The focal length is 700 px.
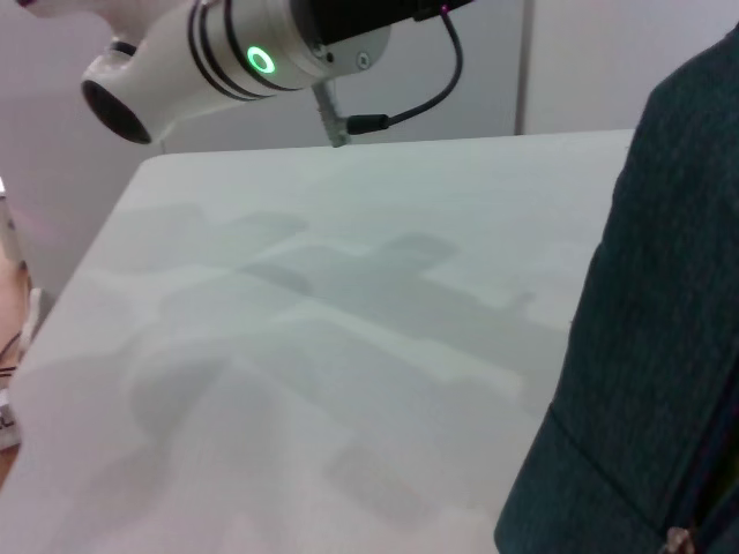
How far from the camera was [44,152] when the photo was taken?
4.286 feet

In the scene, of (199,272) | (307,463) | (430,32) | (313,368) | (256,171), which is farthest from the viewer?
(430,32)

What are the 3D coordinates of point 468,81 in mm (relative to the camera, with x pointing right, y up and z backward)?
(161, 352, -1243)

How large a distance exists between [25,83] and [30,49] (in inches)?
2.49

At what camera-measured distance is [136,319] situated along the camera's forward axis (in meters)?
0.48

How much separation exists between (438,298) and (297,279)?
0.10 meters

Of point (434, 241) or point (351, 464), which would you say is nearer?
point (351, 464)

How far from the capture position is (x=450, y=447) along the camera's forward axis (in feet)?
1.17

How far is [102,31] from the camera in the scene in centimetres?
117.3

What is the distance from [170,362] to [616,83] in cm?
72.0

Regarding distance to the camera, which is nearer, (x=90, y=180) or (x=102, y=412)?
(x=102, y=412)

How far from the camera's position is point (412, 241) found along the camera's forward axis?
1.805 feet

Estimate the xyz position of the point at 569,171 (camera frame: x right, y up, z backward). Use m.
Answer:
(0.183, 0.103, -0.666)

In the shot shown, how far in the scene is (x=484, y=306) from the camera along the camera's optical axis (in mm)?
469

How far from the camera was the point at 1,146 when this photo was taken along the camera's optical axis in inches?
51.22

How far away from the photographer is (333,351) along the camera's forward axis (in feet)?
1.41

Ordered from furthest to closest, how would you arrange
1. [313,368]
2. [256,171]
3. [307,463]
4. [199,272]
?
[256,171] > [199,272] > [313,368] > [307,463]

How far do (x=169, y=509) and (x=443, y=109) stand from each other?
105.8 cm

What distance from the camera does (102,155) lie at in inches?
51.48

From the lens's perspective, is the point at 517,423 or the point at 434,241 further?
the point at 434,241

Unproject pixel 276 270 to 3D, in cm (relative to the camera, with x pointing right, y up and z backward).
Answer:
(-7.4, 0.7, -51.3)

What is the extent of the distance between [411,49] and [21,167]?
29.92 inches

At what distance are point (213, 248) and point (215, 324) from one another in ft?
0.36
